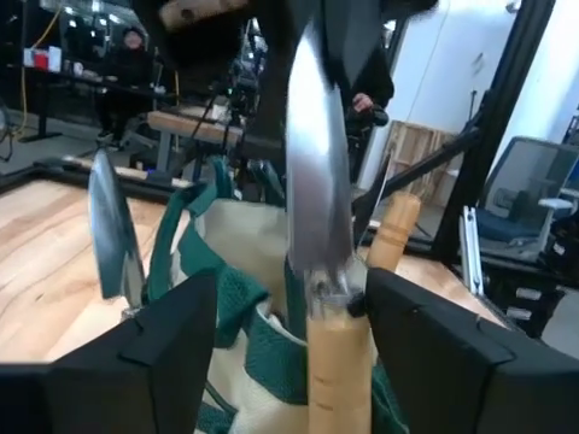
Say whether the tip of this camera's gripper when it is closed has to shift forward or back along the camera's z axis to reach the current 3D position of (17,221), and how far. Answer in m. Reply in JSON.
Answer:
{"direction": "forward", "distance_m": 0.384}

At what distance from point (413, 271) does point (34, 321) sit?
1.853 ft

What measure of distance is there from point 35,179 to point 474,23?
506.3 centimetres

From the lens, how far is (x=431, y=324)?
7.6cm

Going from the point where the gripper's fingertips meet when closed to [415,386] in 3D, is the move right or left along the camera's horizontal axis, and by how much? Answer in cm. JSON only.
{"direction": "right", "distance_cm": 2.5}

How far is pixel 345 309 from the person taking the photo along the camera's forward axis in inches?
4.08

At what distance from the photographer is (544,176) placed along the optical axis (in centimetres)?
317.8

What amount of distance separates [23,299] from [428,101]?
495.1cm

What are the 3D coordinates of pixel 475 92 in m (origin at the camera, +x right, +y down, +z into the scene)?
(2.143, -1.445, 4.695)

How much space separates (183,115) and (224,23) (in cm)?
205.3

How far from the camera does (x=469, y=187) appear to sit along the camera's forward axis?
28.37 inches

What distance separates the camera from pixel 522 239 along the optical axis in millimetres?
3004

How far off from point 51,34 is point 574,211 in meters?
4.550

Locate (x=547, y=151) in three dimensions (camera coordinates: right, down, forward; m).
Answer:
(1.988, -0.510, 3.181)

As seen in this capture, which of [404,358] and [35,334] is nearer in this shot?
[404,358]

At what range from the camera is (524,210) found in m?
3.194

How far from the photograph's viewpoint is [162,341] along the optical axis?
6.3cm

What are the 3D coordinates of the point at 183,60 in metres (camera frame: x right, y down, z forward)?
(-0.049, -0.072, 0.178)

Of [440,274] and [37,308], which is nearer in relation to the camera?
[37,308]

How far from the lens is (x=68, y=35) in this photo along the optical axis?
12.362 ft

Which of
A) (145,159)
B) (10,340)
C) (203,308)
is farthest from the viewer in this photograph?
(145,159)

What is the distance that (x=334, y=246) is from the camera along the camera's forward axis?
10.3cm

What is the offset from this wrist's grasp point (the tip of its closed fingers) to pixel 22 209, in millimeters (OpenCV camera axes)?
(-387, -32, 422)

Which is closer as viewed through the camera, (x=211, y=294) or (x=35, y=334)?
(x=211, y=294)

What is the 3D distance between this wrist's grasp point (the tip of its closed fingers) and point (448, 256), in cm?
71.6

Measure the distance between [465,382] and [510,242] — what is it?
11.031 ft

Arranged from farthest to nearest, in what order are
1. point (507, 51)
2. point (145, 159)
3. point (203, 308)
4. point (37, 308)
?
1. point (145, 159)
2. point (507, 51)
3. point (37, 308)
4. point (203, 308)
